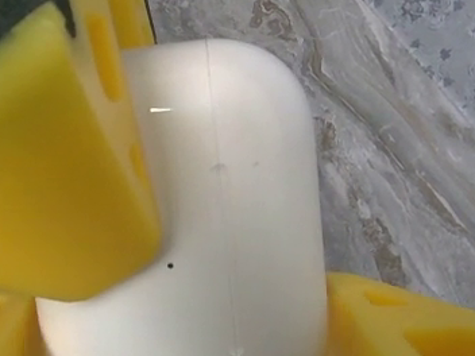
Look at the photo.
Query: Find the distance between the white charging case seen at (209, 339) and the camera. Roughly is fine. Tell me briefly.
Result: Somewhere near 78mm.
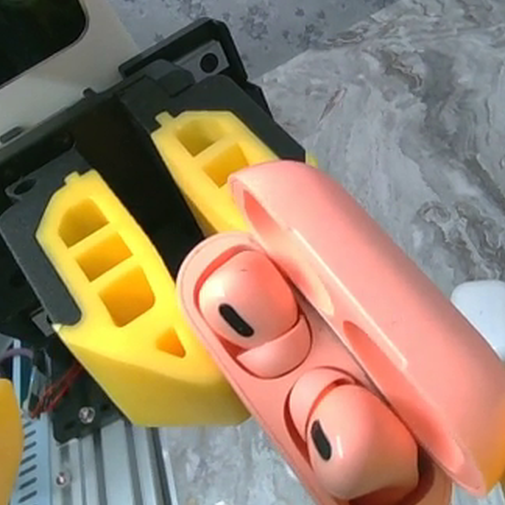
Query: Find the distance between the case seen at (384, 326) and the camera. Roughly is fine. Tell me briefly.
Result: Somewhere near 82mm.
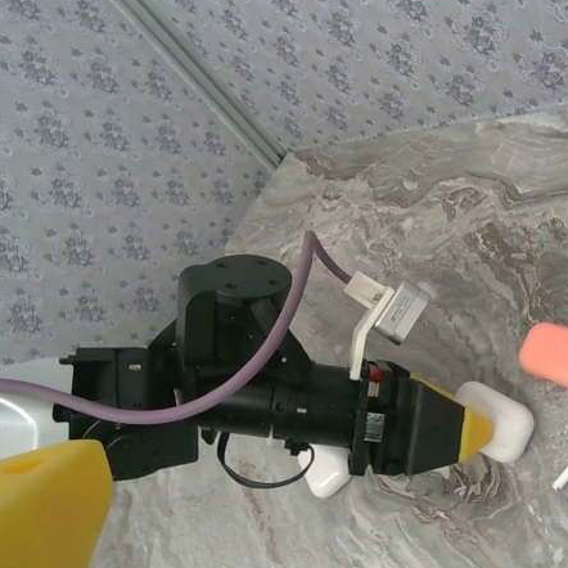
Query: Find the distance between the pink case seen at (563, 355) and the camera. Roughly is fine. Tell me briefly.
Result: Somewhere near 367mm.
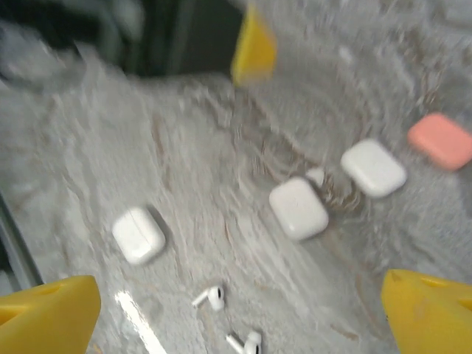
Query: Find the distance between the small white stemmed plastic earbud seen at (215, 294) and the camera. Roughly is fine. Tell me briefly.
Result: Somewhere near 260mm.
